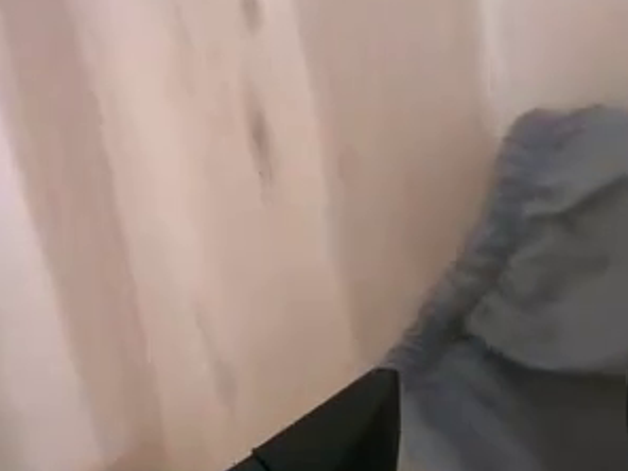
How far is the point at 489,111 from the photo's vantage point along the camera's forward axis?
16.0 centimetres

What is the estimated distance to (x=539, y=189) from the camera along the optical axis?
0.451ft

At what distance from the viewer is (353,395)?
0.292 ft

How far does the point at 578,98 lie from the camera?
151mm

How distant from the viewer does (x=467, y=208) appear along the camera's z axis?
0.544 feet
